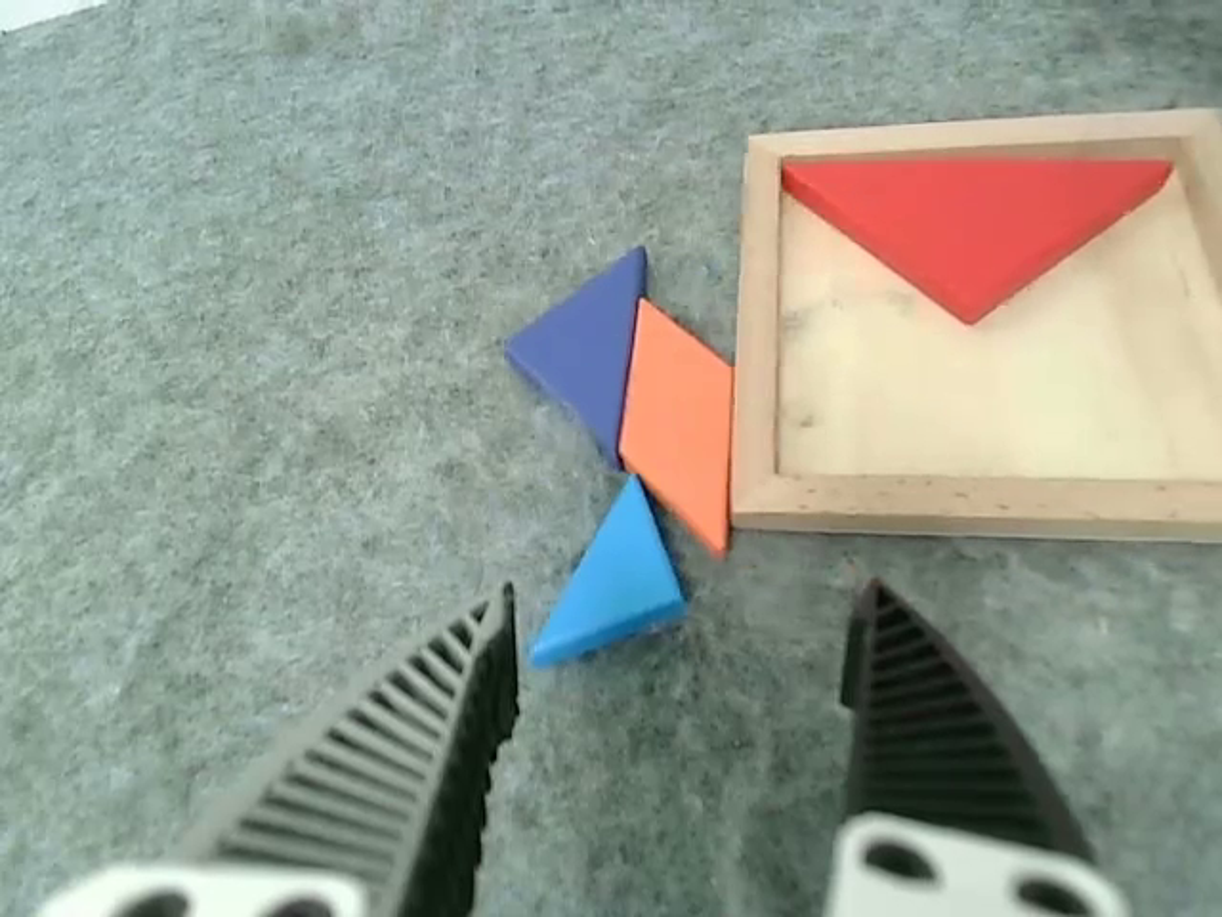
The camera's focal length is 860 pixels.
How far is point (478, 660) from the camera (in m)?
0.11
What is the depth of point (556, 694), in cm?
18.1
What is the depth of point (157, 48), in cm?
33.1
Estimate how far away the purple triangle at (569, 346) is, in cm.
22.6
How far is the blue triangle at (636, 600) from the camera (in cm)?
18.1
